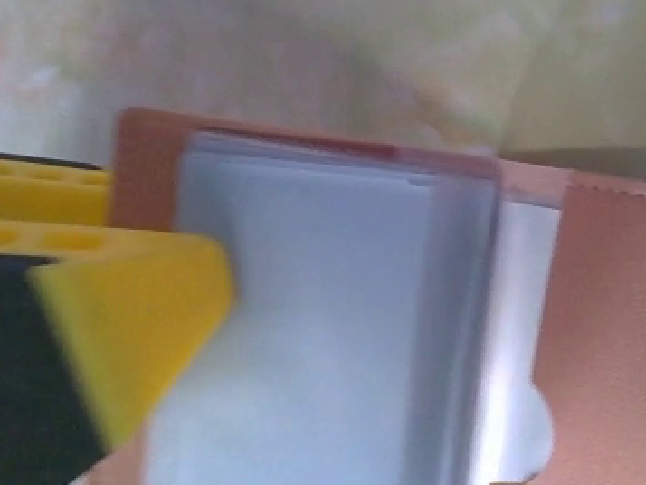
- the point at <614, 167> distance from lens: 13.0 centimeters.
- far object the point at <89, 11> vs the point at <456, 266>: The point at <89, 11>.
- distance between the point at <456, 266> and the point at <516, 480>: 4.5 centimeters.
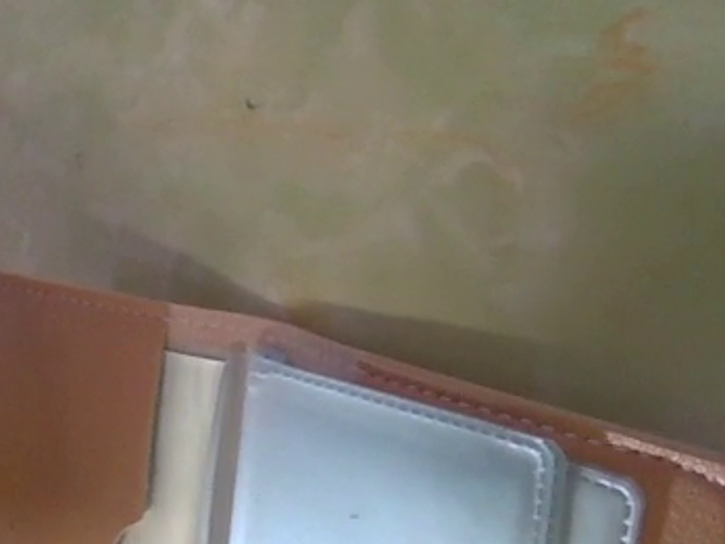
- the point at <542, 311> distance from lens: 11.4 centimeters.
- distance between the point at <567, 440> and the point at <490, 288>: 2.5 centimeters.
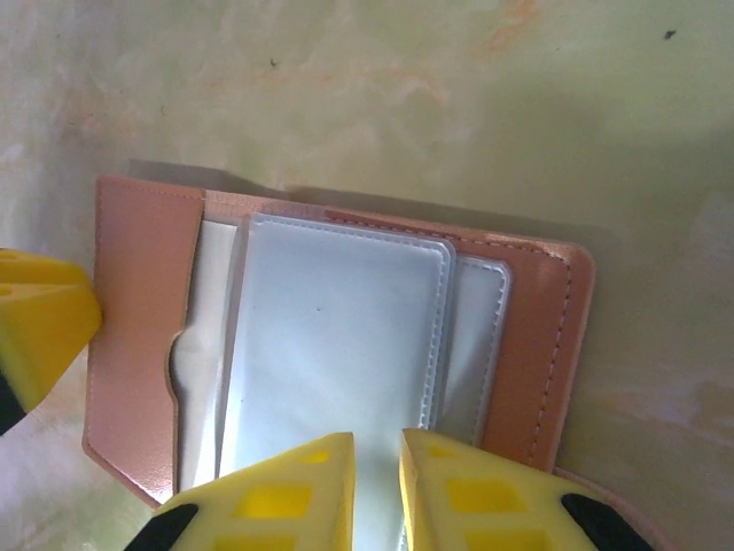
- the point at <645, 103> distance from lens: 7.4 centimeters.
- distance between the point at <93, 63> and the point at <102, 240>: 7.7 centimeters.
